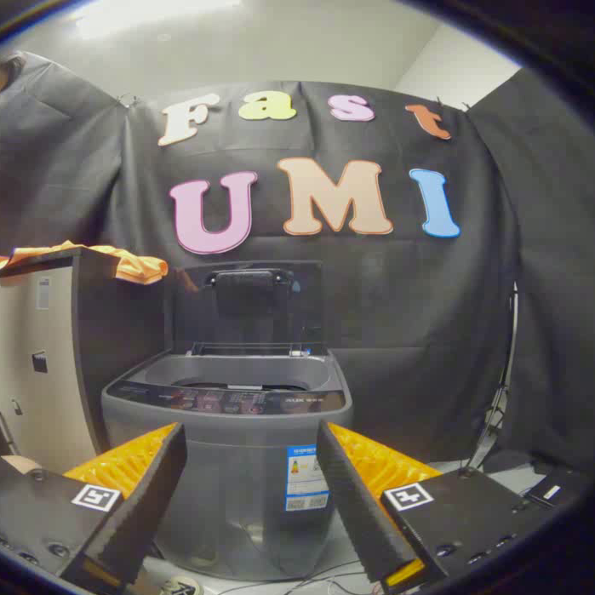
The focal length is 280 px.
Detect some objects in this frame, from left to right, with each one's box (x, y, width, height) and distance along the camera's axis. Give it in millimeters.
1. black curtain: [102, 81, 415, 380]; 735 mm
2. pink letter U: [169, 171, 88, 84]; 834 mm
3. blue letter I: [409, 169, 52, 68]; 702 mm

